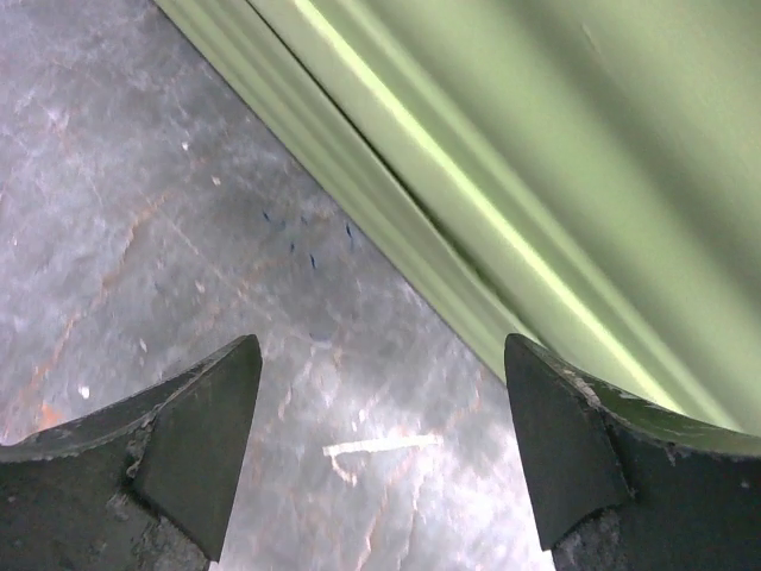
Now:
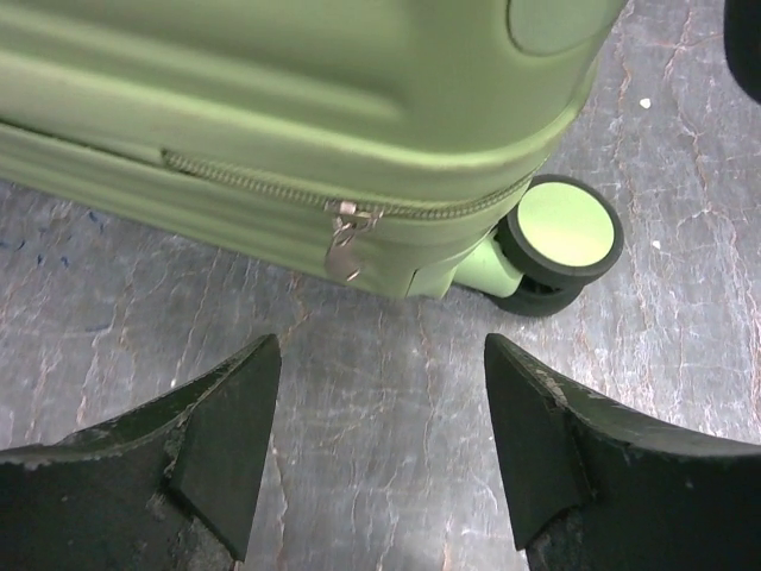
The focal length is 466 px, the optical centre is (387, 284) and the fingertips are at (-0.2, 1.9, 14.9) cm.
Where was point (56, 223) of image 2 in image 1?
[317, 219]
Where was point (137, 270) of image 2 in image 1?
[367, 301]
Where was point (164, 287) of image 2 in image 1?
[384, 328]
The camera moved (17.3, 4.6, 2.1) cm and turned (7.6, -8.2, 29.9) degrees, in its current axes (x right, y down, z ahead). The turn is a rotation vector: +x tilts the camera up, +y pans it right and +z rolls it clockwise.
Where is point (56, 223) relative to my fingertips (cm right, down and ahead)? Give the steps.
Match in image 1: (317, 219)
Lens distortion: small
With the camera's turn undone = (317, 219) rotated by (-7.6, 8.2, -29.9) degrees = (375, 305)
Shift in x = 375 - 56 = 319 px
Pixels from centre = 375 - 387 = -12 px
Depth = (focal length * move right - pixels from centre * move ahead) / shift = (466 * 17.3 - (-12) * 2.1) / 319 = (8061.8 - (-25.2)) / 319 = 8087 / 319 = 25.4 cm
Right of the camera ≈ -18.4 cm
Down from the camera ≈ -3.4 cm
Offset = (right, down, depth) - fingertips = (-18.4, -3.4, 25.4) - (-0.2, 1.9, 14.9) = (-18.2, -5.3, 10.5) cm
Would closing now pinch that exact spot? no
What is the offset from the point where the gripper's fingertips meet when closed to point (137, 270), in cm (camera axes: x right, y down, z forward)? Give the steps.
Match in image 1: (367, 301)
Lens distortion: small
With the camera's turn undone = (367, 301) rotated by (-7.6, 8.2, -29.9) degrees = (459, 352)
Shift in x = 459 - 137 = 322 px
Pixels from centre = 459 - 387 = 72 px
Depth = (focal length * move right - pixels from centre * move ahead) / shift = (466 * 17.3 - 72 * 2.1) / 322 = (8061.8 - 151.2) / 322 = 7910.6 / 322 = 24.6 cm
Right of the camera ≈ -13.4 cm
Down from the camera ≈ -0.7 cm
Offset = (right, down, depth) - fingertips = (-13.4, -0.7, 24.6) - (-0.2, 1.9, 14.9) = (-13.2, -2.6, 9.7) cm
Would closing now pinch that exact spot? no
